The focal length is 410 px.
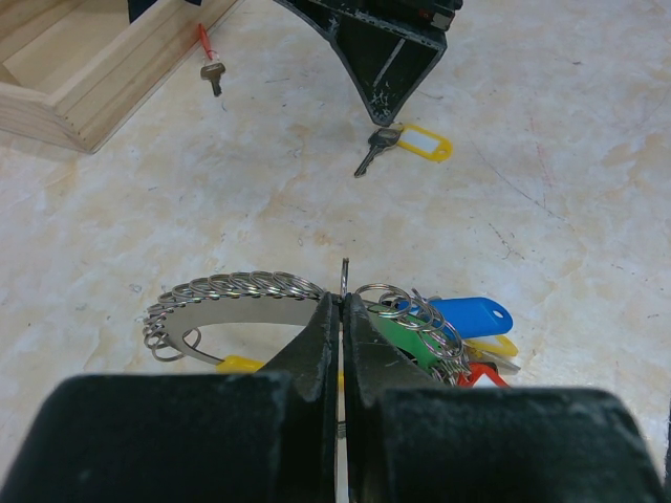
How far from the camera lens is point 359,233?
0.276 metres

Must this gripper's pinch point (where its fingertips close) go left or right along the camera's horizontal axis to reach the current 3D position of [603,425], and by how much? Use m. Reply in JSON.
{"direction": "right", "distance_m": 0.019}

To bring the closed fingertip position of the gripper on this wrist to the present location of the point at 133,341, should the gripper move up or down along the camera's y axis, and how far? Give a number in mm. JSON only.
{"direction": "down", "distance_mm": 37}

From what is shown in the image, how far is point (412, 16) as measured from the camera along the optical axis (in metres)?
0.218

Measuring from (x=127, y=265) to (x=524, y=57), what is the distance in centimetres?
36.4

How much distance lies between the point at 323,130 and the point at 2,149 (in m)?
0.310

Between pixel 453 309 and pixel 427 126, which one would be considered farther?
pixel 427 126

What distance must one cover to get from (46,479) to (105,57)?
406 mm

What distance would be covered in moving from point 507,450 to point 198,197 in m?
0.314

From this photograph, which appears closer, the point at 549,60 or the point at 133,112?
the point at 549,60

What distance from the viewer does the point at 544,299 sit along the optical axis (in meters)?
0.234

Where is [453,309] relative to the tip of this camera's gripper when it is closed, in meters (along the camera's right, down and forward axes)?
(0.049, 0.006, 0.031)

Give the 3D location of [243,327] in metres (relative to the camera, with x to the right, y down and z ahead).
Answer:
(-0.059, 0.046, 0.250)

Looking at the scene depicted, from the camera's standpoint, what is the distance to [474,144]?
0.305m

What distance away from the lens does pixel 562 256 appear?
247 mm

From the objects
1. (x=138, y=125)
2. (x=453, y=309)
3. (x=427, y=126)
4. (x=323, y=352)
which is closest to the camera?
(x=323, y=352)

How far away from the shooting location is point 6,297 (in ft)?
0.945

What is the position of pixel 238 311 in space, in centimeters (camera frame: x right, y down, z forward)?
(-4.0, 2.3, 16.0)

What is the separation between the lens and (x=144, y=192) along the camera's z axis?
1.068ft

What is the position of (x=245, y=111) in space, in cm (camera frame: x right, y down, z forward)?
(-8.4, -12.5, 36.3)

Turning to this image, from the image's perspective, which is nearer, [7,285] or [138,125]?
[7,285]

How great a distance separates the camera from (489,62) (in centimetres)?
35.4

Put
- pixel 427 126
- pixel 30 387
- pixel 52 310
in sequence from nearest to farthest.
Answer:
pixel 30 387, pixel 52 310, pixel 427 126

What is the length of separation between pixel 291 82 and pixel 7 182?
267 mm

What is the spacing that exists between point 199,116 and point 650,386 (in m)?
0.378

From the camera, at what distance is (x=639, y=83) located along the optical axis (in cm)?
31.6

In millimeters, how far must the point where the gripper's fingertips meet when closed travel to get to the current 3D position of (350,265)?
115
